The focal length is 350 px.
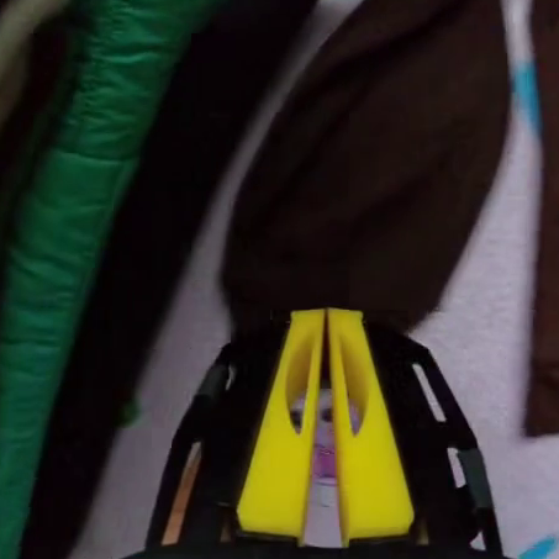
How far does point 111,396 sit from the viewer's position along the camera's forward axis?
19.9 cm

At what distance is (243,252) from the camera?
178mm

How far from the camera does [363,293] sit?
16.7 cm

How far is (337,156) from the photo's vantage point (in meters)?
0.169

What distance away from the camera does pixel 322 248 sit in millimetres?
168

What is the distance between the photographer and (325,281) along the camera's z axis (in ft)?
0.553

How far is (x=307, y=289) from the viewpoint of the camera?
17.0 cm
